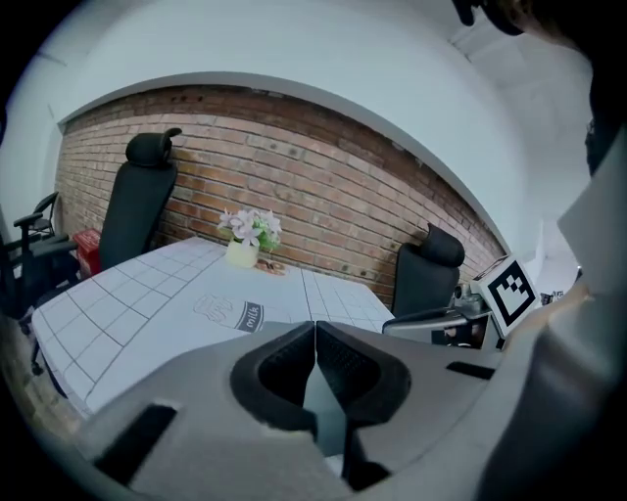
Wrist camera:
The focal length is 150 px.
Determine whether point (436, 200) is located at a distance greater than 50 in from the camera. nope
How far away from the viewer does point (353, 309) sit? ~16.8 in
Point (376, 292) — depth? ~30.7 in
